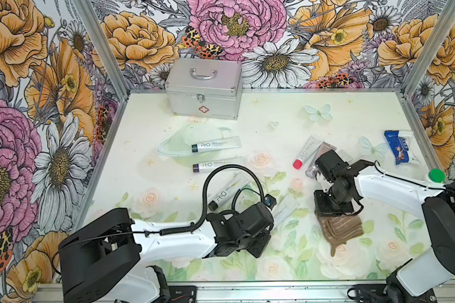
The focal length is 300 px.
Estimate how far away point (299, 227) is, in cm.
88.3
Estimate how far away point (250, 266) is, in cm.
81.6
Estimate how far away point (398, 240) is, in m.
0.858
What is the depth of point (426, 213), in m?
0.476
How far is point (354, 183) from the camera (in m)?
0.651
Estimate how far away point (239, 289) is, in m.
0.789
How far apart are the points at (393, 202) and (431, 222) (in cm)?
10.2
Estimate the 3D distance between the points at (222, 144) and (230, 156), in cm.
4.9
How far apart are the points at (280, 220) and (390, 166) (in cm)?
43.5
